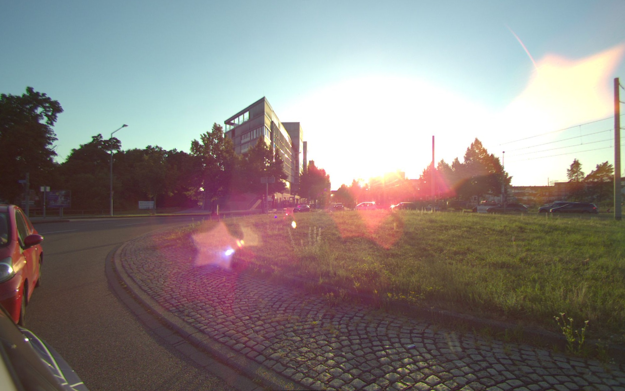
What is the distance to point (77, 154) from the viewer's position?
60.5 metres

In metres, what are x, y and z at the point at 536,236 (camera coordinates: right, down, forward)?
(6.71, 1.18, 9.51)

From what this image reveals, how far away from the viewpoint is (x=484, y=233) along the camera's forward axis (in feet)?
35.3

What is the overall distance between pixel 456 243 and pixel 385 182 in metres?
49.8

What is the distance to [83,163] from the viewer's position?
5962 centimetres

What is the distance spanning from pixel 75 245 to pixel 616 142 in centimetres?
2813

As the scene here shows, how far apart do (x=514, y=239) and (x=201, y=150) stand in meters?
46.4

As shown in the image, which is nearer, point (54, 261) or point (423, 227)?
point (54, 261)

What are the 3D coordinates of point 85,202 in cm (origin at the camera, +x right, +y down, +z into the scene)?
(-3423, 127, 4996)

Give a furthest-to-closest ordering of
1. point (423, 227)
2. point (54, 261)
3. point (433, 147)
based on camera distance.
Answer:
point (433, 147)
point (423, 227)
point (54, 261)

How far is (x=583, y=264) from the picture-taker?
18.0 ft

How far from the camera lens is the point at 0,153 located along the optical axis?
37.6 metres

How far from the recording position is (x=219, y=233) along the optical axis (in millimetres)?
12322

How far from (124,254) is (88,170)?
202ft

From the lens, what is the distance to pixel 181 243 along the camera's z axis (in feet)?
33.9

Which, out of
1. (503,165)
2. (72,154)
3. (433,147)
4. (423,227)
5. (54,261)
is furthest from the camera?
(72,154)

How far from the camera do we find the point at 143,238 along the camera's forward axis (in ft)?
40.2

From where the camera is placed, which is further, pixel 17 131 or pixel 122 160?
pixel 122 160

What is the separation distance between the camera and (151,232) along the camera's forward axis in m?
15.9

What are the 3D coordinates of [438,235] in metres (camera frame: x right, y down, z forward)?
(4.12, 1.27, 10.25)

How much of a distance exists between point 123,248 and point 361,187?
72128 mm

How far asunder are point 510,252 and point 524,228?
6.09 meters
